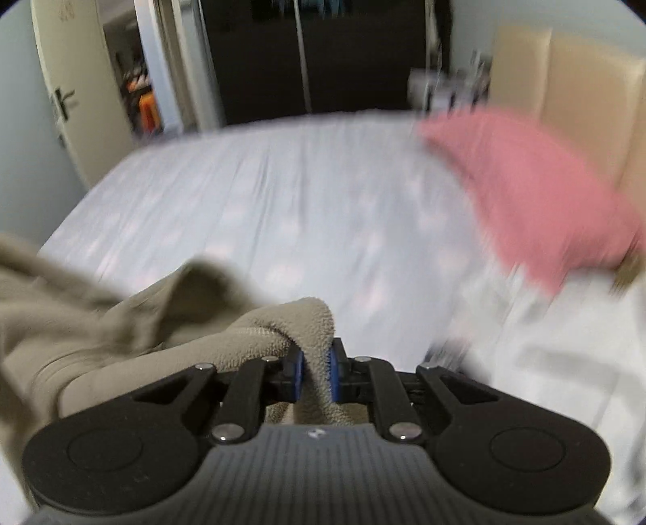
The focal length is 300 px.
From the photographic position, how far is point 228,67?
1836 millimetres

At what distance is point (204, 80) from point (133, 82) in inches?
102.45

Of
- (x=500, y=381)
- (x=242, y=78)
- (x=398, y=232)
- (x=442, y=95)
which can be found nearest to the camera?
(x=500, y=381)

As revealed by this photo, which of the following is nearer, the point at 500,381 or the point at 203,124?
the point at 500,381

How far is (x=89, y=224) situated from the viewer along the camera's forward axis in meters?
0.852

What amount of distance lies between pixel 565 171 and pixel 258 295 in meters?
0.756

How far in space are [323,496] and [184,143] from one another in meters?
1.554

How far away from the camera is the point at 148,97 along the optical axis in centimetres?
300.8

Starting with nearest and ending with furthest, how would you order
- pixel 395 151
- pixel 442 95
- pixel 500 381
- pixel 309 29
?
1. pixel 500 381
2. pixel 395 151
3. pixel 442 95
4. pixel 309 29

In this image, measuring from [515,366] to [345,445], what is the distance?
1.017ft

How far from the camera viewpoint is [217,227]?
0.731 m

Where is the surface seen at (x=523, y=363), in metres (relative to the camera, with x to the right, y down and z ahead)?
(0.222, 0.102, 0.262)

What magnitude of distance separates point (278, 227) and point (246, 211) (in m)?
0.129

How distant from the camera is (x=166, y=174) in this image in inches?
40.83

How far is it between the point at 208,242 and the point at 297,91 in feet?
5.973

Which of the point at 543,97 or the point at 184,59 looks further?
the point at 184,59

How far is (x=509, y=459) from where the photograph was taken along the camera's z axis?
0.041 metres

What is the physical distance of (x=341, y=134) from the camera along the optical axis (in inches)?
43.29

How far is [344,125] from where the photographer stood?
1.178 m

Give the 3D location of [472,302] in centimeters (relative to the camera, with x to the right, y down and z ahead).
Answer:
(26.5, 5.6, 47.2)

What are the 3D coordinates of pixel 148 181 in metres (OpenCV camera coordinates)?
(-0.682, -0.354, 1.018)

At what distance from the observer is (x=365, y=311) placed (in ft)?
1.684

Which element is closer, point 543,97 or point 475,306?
point 475,306
